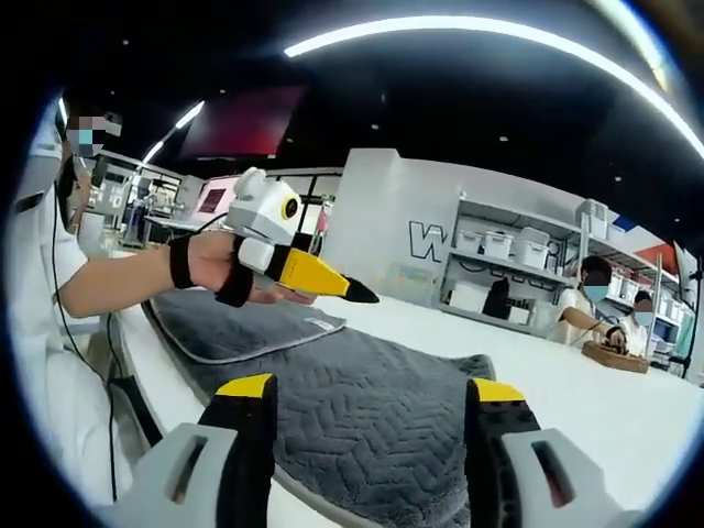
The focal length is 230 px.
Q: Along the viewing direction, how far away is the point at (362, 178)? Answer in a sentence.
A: Seen from the camera, the point at (362, 178) lies at a depth of 300.5cm.
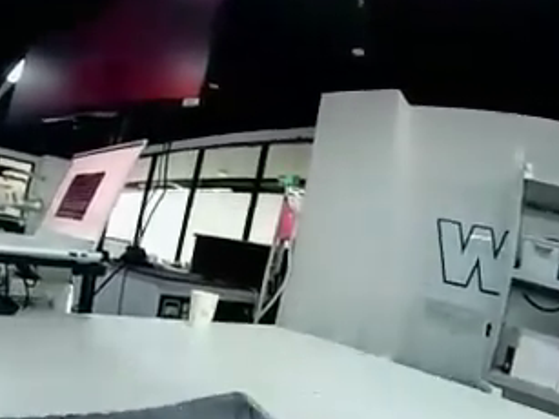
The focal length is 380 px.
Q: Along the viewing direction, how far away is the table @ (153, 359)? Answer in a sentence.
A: Seen from the camera, the table @ (153, 359) lies at a depth of 50.6cm.
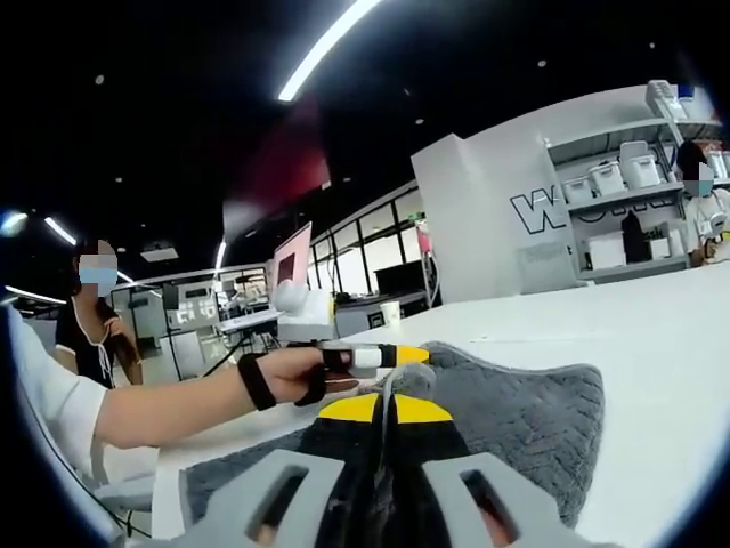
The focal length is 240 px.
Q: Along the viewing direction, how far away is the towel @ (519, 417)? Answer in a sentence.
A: Seen from the camera, the towel @ (519, 417) lies at a depth of 16.1cm.
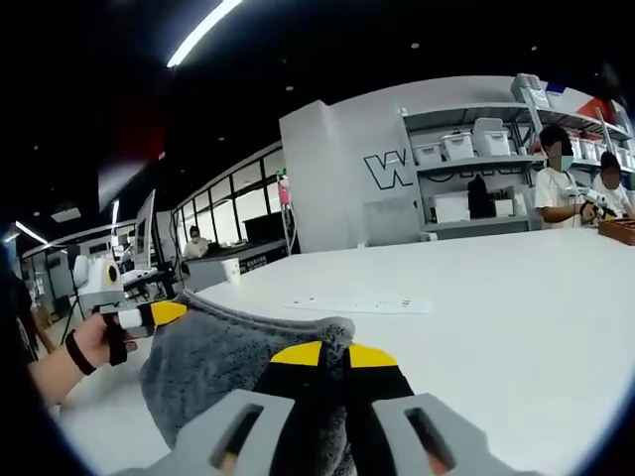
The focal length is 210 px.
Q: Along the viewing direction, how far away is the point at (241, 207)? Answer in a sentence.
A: Seen from the camera, the point at (241, 207) lies at a depth of 422.6cm.
